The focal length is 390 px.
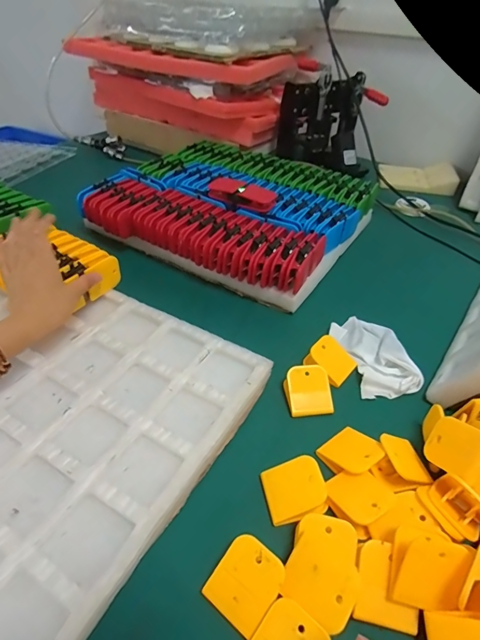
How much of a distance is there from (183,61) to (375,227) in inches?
21.56

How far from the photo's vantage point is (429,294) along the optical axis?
66.4 cm

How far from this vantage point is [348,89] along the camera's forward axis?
2.797 feet

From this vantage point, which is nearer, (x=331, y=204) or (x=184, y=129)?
(x=331, y=204)

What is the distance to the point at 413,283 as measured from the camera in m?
0.683

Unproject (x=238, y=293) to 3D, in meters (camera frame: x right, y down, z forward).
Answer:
(-0.003, -0.041, 0.595)

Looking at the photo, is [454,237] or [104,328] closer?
[104,328]

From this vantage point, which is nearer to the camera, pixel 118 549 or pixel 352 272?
pixel 118 549

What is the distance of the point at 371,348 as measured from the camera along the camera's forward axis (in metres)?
0.510

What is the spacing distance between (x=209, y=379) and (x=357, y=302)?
32.2 centimetres

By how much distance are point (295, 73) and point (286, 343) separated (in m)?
0.790

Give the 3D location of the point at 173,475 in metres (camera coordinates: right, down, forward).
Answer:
(-0.060, 0.139, 0.349)

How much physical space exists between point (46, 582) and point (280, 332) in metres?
0.369

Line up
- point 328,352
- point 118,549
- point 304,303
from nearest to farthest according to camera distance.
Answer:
point 118,549 < point 328,352 < point 304,303

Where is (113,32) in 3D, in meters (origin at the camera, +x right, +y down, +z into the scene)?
(-0.303, -0.686, 0.929)

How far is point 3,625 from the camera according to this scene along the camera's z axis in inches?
10.56

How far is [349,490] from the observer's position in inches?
13.77

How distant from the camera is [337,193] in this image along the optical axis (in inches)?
27.92

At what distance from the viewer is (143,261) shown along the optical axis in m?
0.665

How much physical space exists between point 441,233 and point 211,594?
28.86 inches

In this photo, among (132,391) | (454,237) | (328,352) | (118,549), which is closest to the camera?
(118,549)

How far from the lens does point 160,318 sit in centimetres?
50.4

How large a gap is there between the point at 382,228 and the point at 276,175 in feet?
0.769
